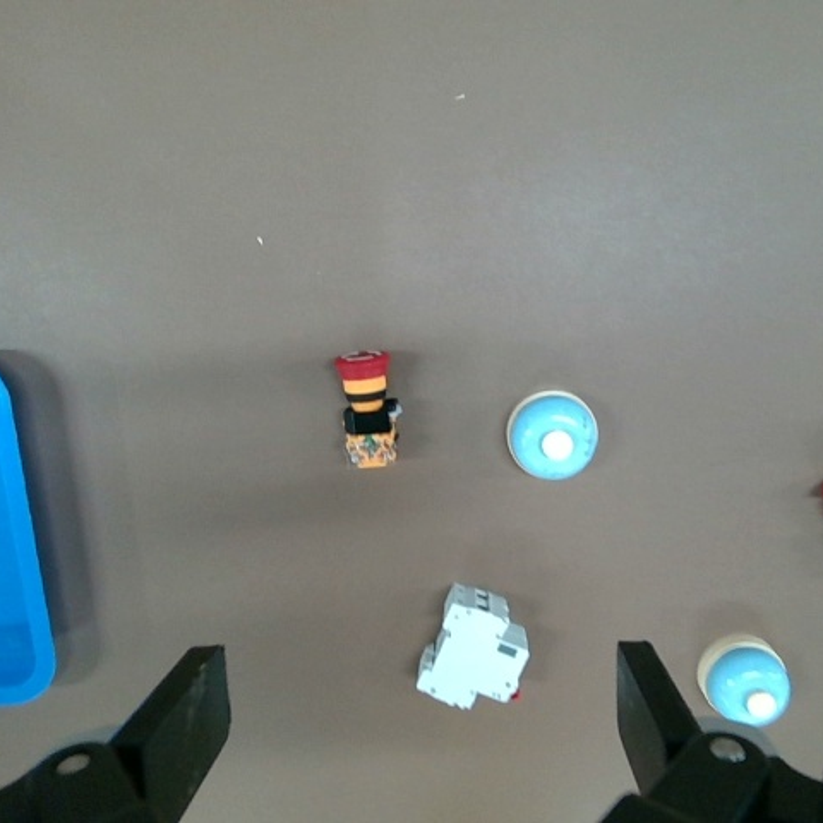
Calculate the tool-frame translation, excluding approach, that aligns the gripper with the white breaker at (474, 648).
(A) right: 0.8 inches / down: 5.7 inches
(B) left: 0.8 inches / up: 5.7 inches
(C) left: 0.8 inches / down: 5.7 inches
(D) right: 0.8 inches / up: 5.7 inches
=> (A) right: 0.8 inches / down: 5.7 inches
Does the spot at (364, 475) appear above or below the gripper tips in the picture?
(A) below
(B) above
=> (B) above
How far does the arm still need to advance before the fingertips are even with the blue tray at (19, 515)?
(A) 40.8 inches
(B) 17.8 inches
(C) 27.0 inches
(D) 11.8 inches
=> (D) 11.8 inches
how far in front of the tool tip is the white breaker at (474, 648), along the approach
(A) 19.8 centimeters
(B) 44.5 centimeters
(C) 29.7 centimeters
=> (C) 29.7 centimeters
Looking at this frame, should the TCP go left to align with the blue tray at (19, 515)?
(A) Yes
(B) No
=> (A) Yes
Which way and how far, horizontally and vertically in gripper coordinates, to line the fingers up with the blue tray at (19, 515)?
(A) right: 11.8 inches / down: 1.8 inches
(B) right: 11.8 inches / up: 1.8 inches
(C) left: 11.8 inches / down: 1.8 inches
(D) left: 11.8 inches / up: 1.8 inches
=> (C) left: 11.8 inches / down: 1.8 inches
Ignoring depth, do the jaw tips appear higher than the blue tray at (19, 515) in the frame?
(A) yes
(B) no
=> (B) no
